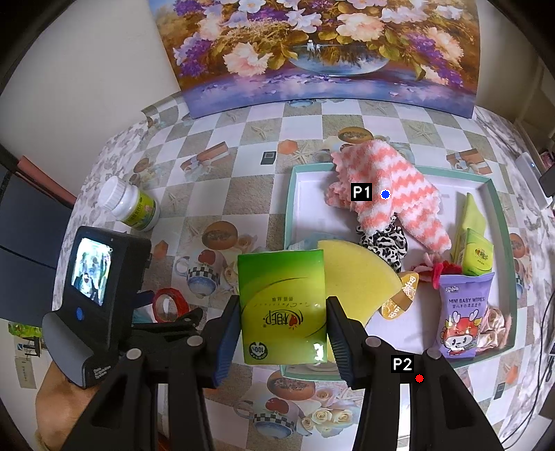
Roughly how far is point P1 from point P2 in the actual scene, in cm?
Around 15.2 cm.

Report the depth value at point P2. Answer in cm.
5.7 cm, roughly.

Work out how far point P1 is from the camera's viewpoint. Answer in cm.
I'd estimate 16.9 cm.

